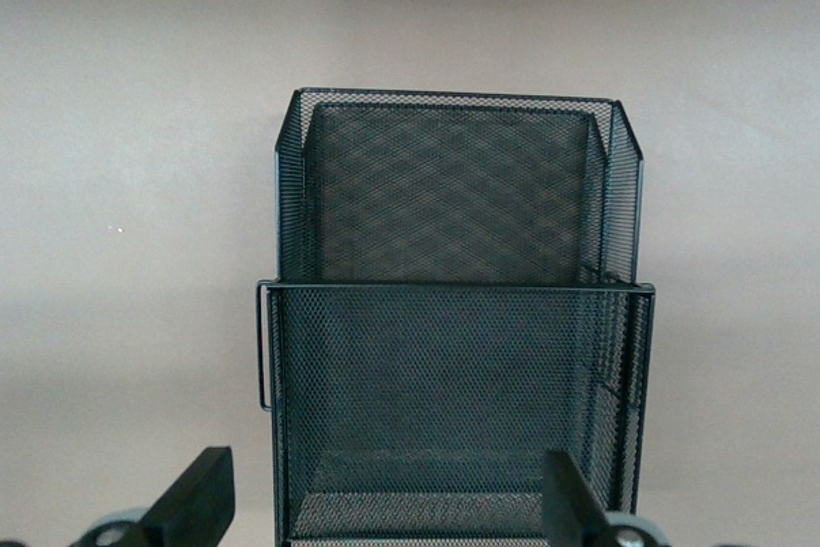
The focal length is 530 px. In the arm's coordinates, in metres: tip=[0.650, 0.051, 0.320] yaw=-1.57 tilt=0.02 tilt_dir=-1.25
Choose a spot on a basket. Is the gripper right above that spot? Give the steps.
Basket: at (450, 353)
Where the gripper would land: (405, 298)
Gap right in the image ≈ 0.041 m
Gap up in the image ≈ -0.049 m
Image right, in the arm's axes = (cos(yaw), sin(yaw)) = (cos(-1.57), sin(-1.57)) = (0.001, -1.000)
Image up, in the arm's axes = (-sin(yaw), cos(yaw)) = (1.000, 0.001)
Move = gap right × image right + gap up × image up = 0.041 × (0.001, -1.000) + (-0.049) × (1.000, 0.001) = (-0.049, -0.041) m
Target = tip + move = (0.650, 0.051) + (-0.049, -0.041) = (0.601, 0.010) m
Length of the move = √((-0.049)² + (-0.041)²) = 0.064 m
Lined up (within 0.02 m)? 0.064 ≥ 0.02, so no
